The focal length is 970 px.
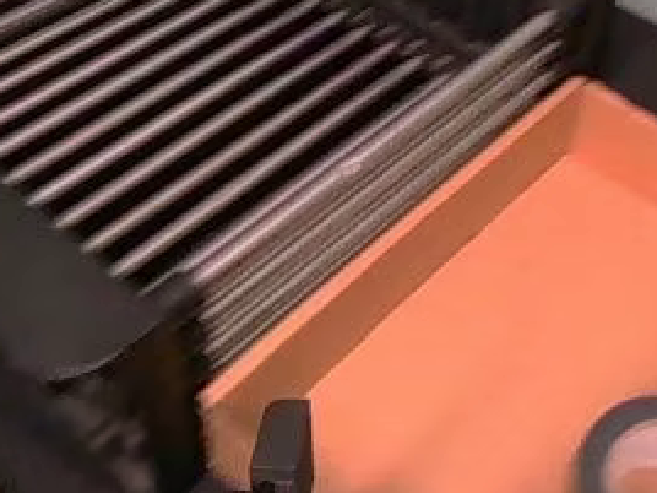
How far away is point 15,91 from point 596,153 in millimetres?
245

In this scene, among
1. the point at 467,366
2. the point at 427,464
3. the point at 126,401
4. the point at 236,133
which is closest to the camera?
the point at 126,401

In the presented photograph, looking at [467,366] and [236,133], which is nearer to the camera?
[467,366]

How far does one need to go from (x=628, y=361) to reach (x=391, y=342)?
0.085 metres

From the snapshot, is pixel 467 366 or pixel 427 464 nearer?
pixel 427 464

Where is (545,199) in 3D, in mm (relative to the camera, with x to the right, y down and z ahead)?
(89, -19, 388)

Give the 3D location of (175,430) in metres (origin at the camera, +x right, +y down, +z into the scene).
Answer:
(-0.042, 0.050, 0.285)

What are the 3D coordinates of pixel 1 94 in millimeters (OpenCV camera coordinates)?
(-134, -64, 419)

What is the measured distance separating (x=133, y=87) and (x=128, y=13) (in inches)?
1.88

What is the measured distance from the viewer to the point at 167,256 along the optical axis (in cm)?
36.7

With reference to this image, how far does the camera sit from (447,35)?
429mm

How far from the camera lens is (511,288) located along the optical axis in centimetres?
36.0

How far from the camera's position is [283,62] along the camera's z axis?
433mm

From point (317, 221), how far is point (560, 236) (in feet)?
0.402

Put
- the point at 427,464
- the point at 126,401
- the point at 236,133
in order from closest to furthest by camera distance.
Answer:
the point at 126,401
the point at 427,464
the point at 236,133

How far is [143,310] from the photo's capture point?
0.249 meters

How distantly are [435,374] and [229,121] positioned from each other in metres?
0.139

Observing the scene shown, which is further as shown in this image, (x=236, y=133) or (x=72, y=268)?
(x=236, y=133)

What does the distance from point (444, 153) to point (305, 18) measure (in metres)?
0.146

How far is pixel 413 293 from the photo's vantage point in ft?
1.172

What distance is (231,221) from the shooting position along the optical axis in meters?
0.383

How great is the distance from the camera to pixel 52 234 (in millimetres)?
265

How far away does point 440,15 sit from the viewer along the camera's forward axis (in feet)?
1.416
